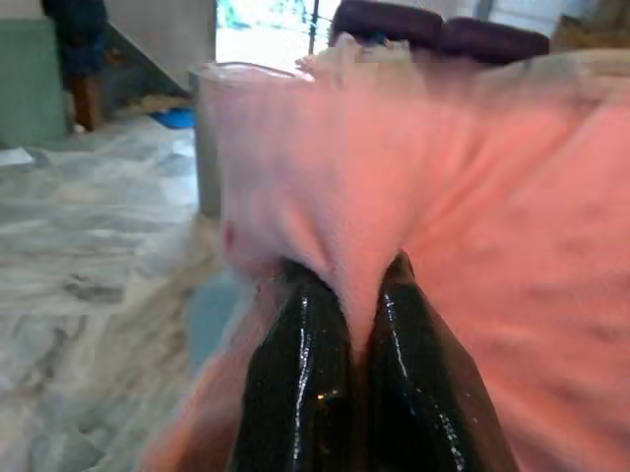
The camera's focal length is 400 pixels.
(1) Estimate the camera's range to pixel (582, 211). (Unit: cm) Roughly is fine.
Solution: 12 cm
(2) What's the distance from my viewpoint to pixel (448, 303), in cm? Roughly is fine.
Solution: 10 cm
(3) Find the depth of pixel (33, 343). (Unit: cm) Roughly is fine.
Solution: 99 cm
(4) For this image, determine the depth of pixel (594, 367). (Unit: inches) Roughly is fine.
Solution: 3 in
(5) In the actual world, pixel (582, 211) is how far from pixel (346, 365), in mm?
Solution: 95 mm
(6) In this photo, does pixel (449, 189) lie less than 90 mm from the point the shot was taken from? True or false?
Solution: false
